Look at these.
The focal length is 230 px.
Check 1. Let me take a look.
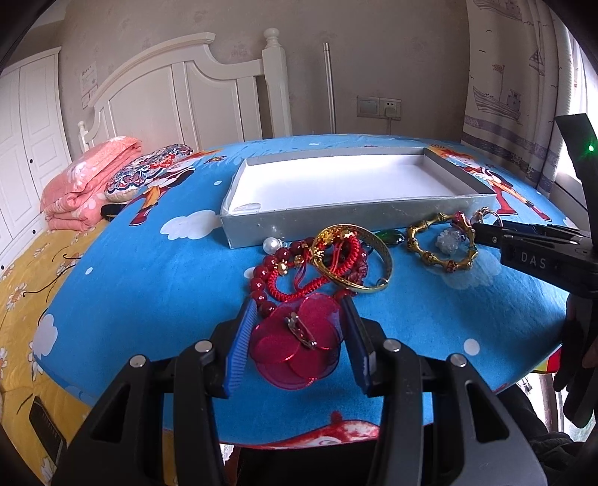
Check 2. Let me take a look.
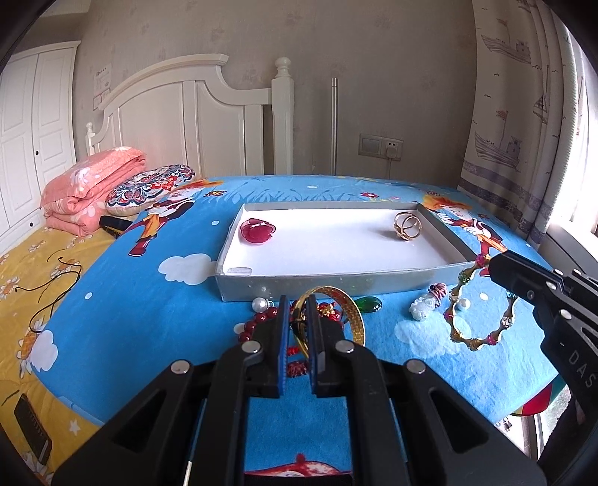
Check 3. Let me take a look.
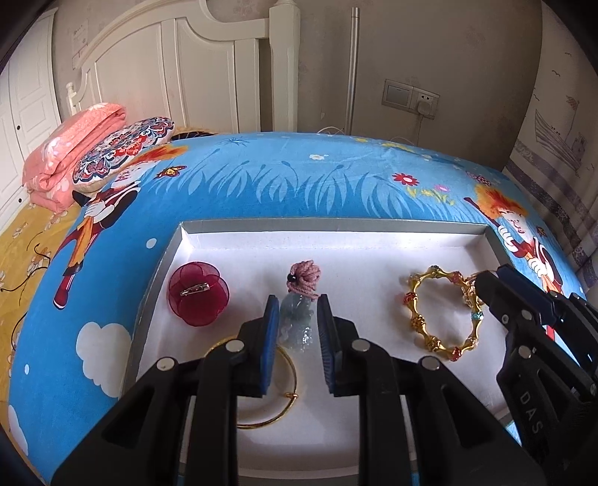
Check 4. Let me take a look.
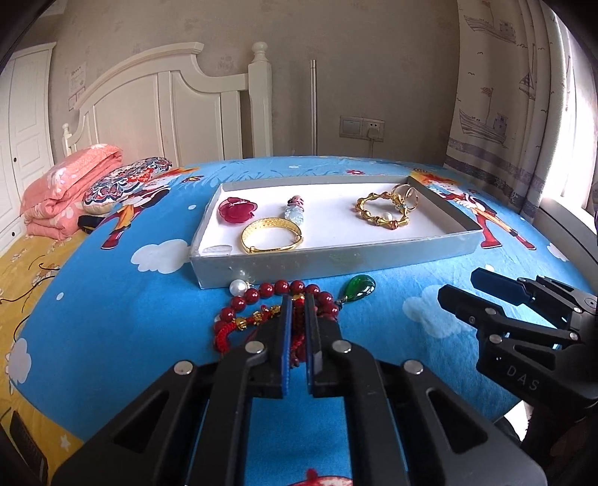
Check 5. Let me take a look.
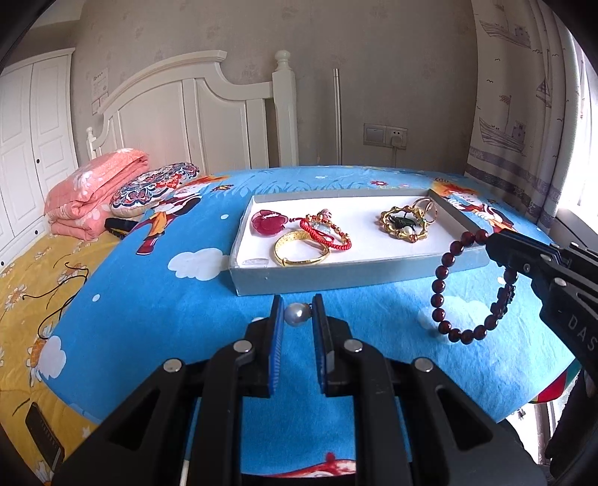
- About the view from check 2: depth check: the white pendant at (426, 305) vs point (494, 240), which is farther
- Point (494, 240).
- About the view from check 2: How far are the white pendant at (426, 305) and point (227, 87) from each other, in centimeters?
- 100.0 cm.
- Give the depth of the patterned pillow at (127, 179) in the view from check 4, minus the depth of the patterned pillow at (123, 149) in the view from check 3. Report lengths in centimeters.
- 12.0 cm.
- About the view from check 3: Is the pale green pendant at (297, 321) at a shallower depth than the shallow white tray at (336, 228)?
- Yep.
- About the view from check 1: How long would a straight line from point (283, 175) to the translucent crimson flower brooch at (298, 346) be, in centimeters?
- 25.0 cm.
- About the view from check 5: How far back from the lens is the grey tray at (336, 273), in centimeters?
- 19.3 cm.
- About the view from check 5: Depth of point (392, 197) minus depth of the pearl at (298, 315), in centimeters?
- 21.8 cm.
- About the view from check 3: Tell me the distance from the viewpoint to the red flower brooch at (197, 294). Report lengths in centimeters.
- 13.4 cm.
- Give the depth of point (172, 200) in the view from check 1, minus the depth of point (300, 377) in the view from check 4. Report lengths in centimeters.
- 18.7 cm.
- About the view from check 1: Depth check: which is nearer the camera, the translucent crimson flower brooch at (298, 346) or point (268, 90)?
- The translucent crimson flower brooch at (298, 346).
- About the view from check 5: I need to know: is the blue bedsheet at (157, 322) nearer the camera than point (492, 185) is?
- Yep.
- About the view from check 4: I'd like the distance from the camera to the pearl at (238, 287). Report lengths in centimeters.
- 16.5 cm.
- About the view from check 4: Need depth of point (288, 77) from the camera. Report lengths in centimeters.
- 70.7 cm.
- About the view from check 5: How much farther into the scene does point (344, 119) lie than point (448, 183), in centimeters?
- 30.6 cm.
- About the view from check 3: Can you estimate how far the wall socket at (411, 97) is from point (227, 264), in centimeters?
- 70.3 cm.
